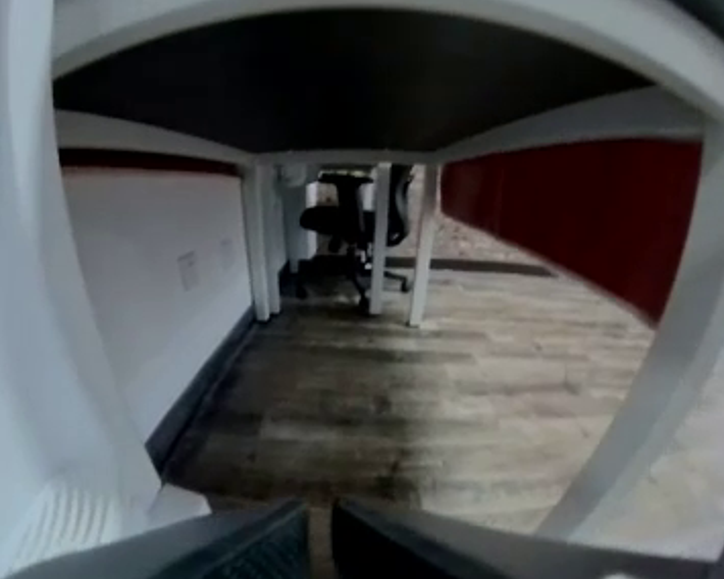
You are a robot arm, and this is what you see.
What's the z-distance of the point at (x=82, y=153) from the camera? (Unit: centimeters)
Approximately 38.2 centimeters.
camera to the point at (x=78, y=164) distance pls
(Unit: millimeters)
Approximately 375 millimeters.
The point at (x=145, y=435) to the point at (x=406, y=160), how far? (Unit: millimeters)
Approximately 1243 millimeters.
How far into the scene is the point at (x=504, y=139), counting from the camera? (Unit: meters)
Approximately 0.632 meters.
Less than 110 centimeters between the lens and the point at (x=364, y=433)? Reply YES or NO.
YES.
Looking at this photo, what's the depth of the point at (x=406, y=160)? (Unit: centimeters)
Approximately 120.2 centimeters.
